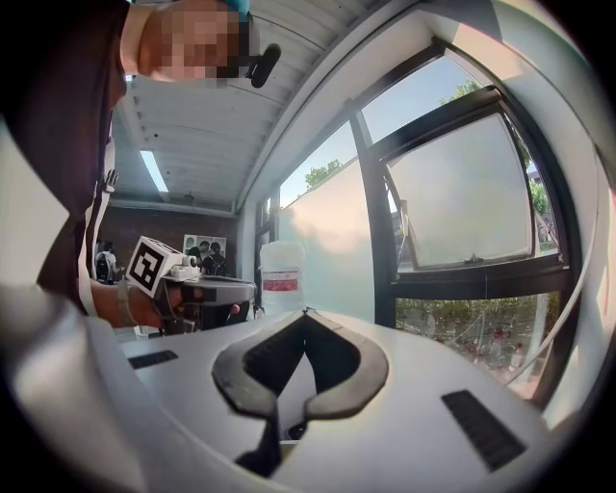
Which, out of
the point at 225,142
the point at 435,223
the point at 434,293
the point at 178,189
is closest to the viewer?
the point at 434,293

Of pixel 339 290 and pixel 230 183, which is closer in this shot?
pixel 339 290

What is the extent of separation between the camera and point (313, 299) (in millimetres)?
1368

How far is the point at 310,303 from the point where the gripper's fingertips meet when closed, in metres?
1.418

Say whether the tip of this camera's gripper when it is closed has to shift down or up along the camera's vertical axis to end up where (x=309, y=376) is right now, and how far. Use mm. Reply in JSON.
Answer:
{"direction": "down", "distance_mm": 583}

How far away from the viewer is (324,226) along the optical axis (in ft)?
4.310

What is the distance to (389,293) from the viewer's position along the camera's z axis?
696mm

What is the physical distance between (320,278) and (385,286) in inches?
27.02

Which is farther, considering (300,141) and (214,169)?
(214,169)

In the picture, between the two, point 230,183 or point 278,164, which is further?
point 230,183

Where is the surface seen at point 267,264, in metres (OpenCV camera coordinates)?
(-0.215, 0.123, 0.758)

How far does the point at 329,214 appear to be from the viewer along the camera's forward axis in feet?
4.150

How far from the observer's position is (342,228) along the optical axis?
1138 mm

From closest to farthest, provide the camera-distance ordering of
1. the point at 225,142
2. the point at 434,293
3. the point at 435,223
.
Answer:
the point at 434,293, the point at 435,223, the point at 225,142

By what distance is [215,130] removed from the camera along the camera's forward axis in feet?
4.735

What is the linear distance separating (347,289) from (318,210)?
2.580 ft

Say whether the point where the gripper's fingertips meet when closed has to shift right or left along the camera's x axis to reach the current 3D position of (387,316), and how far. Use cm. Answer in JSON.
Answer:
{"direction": "right", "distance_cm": 44.1}

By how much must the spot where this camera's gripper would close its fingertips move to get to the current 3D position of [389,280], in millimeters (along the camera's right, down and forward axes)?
(445, 156, 594)

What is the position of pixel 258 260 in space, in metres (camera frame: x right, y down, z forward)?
(-0.975, 0.380, 2.805)

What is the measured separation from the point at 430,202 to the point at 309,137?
4.642 ft

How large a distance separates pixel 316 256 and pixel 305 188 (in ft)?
2.672

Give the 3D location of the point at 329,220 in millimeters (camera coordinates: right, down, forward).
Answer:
(199, -182, 1265)

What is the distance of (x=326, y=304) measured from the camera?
1.210 m

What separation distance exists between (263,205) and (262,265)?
8.027ft

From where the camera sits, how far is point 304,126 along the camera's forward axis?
1298 mm

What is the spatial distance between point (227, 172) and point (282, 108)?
1.638 metres

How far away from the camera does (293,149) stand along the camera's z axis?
5.360ft
